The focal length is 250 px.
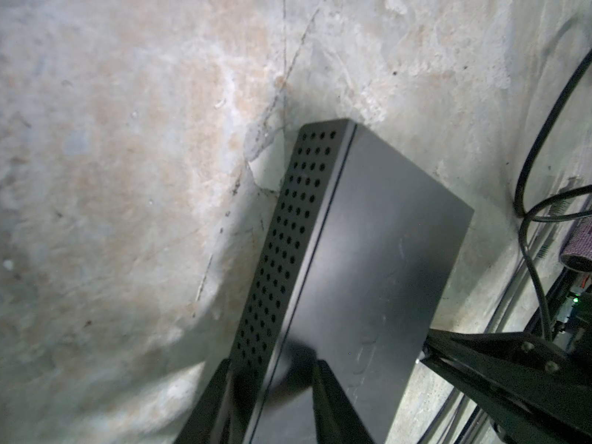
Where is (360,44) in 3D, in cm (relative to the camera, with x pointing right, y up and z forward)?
(2.6, 6.7, 10.6)

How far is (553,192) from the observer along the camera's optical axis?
0.969ft

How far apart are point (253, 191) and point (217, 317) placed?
4.8 centimetres

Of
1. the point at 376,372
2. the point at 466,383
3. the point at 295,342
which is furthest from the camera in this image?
the point at 466,383

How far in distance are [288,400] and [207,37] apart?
114 millimetres

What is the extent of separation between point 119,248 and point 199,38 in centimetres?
6.3

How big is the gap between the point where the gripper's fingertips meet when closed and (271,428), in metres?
0.016

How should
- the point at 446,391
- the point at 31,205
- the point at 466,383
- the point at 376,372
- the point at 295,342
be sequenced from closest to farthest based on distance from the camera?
the point at 31,205 → the point at 295,342 → the point at 376,372 → the point at 466,383 → the point at 446,391

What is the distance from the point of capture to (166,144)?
7.2 centimetres

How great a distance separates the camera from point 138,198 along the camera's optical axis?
7.0cm

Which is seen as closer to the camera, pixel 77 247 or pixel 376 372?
pixel 77 247

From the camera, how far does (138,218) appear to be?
0.234ft

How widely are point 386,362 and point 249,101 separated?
122 mm

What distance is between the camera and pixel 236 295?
97mm

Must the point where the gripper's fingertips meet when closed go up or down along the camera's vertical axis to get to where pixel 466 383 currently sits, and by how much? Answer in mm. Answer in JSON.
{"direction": "down", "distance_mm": 37}

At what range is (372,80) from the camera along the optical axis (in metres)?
0.114

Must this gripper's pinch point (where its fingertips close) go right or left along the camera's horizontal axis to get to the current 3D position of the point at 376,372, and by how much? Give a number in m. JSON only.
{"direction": "right", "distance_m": 0.047}

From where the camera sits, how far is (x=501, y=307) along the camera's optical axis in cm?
28.4

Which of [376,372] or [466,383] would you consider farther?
[466,383]

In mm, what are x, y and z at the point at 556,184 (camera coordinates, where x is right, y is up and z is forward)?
(272, 37, 296)

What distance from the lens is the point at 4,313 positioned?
0.057 m

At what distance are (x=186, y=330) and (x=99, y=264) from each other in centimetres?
3.7

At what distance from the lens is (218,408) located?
0.066 m

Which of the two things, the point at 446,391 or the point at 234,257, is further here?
the point at 446,391

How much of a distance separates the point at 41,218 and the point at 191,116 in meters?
0.047

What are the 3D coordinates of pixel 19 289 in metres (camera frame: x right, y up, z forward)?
(-0.073, -0.017, 0.058)

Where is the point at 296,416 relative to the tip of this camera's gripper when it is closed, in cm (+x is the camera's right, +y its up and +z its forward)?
(1.1, -1.5, 0.0)
